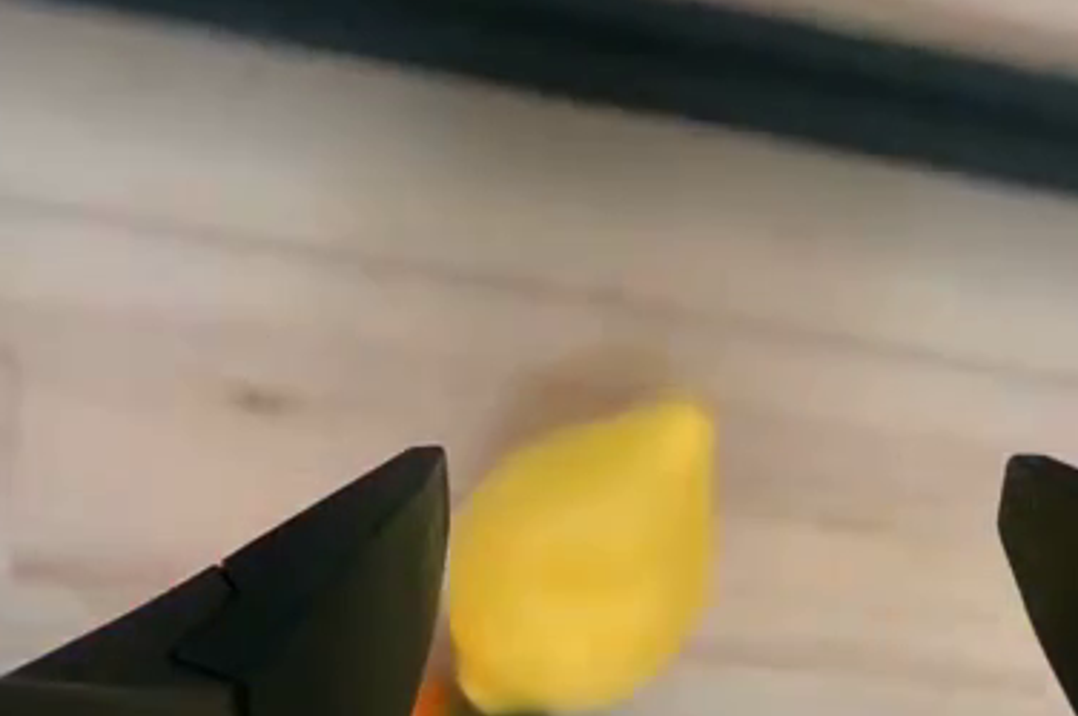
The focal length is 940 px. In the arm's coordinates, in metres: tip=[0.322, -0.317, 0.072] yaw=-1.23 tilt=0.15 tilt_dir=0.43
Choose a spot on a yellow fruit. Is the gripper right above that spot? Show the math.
Yellow fruit: at (586, 525)
Spot straight below the gripper: (688, 358)
Offset right in the picture: about -0.017 m
Offset up in the picture: about -0.019 m
Picture right, in the arm's axes = (cos(yaw), sin(yaw)) = (cos(-1.23), sin(-1.23)) = (0.334, -0.942)
Picture up, in the arm's axes = (-sin(yaw), cos(yaw)) = (0.942, 0.334)
Move = offset right * picture right + offset up * picture up = -0.017 * (0.334, -0.942) + (-0.019) * (0.942, 0.334) = (-0.024, 0.010) m
New position = tip + move = (0.322, -0.317) + (-0.024, 0.010) = (0.298, -0.307) m
Distance to move = sqrt((-0.024)^2 + 0.010^2) = 0.026 m
Lined up (within 0.02 m)? 0.026 >= 0.02, so no
